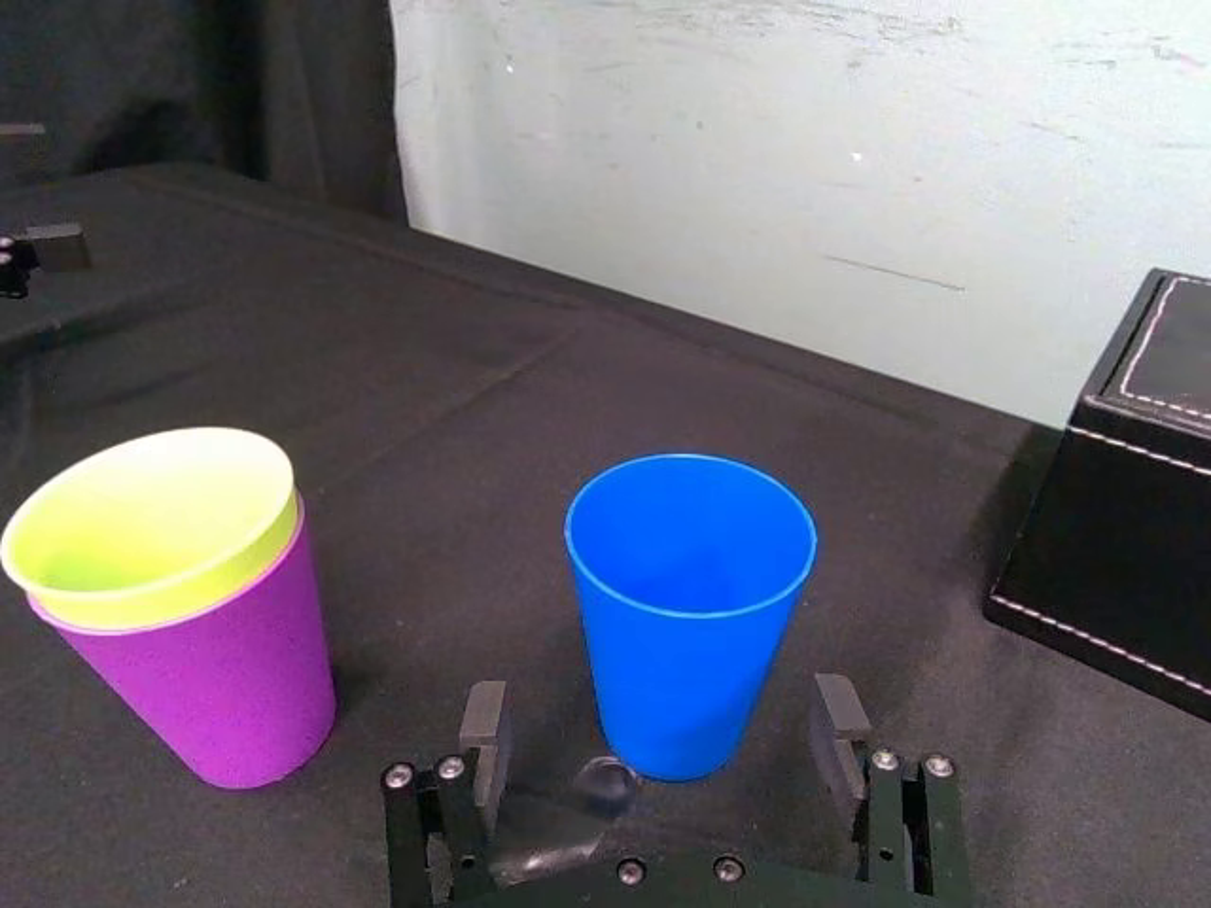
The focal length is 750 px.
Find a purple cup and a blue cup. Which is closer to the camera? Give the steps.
Purple cup: at (229, 681), depth ~ 18.3 cm
Blue cup: at (691, 547), depth ~ 23.0 cm
Comparison: 18.3 < 23.0
Closer: purple cup
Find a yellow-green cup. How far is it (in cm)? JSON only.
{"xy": [161, 524], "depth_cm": 20.7}
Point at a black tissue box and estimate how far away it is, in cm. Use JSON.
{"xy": [1104, 581], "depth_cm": 23.7}
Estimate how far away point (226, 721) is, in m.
0.193
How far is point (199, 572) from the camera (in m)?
0.161
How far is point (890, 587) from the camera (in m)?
0.285
